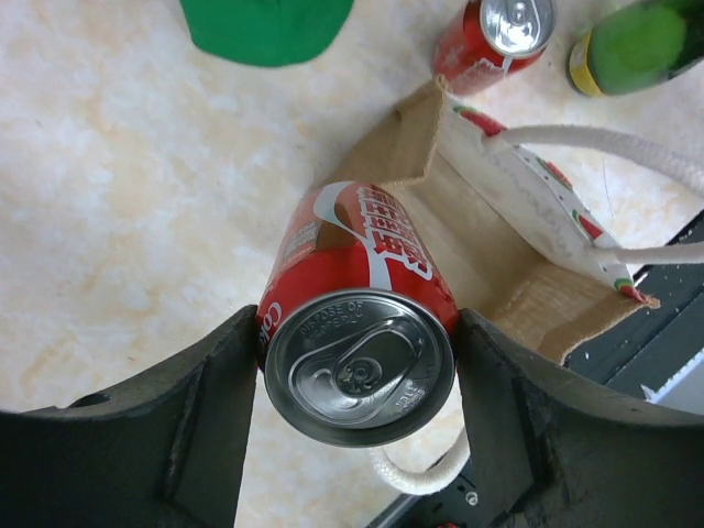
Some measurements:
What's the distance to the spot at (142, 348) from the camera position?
41.9 cm from the camera.
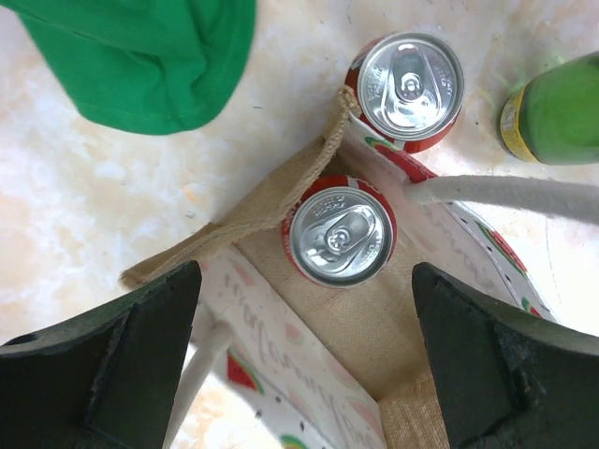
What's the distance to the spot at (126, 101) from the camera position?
28.5 cm from the camera.
